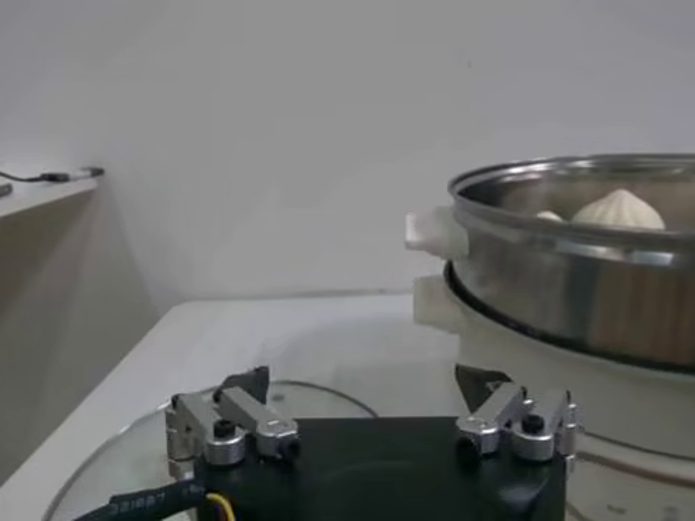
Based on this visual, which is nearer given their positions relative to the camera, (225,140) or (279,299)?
(225,140)

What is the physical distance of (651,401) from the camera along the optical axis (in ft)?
0.805

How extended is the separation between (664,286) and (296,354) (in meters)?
0.418

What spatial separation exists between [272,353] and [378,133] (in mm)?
333

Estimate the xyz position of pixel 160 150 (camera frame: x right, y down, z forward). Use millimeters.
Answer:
(-276, -162, 681)

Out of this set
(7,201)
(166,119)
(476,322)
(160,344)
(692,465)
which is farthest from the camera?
(166,119)

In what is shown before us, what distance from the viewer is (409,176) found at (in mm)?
672

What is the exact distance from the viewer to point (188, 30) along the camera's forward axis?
62.6 centimetres

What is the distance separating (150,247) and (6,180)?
0.689 ft

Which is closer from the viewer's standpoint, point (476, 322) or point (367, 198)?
point (476, 322)

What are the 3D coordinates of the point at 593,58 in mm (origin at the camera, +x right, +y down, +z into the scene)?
(319, -261, 605)

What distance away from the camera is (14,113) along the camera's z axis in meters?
0.676

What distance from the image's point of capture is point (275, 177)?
68.5cm

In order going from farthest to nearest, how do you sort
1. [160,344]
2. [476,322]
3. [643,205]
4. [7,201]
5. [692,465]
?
[160,344] > [7,201] > [643,205] > [476,322] > [692,465]

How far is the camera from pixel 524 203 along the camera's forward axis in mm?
445

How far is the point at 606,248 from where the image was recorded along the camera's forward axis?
23.3 cm

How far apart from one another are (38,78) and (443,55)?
57.3cm

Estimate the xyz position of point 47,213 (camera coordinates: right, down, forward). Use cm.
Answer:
(-47.3, -7.5, 71.9)

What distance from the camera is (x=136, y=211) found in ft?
2.338

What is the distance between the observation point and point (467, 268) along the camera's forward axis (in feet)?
1.084

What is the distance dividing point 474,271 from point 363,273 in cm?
41.3

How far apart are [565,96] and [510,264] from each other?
45.0 cm

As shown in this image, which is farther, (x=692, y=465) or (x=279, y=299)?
(x=279, y=299)
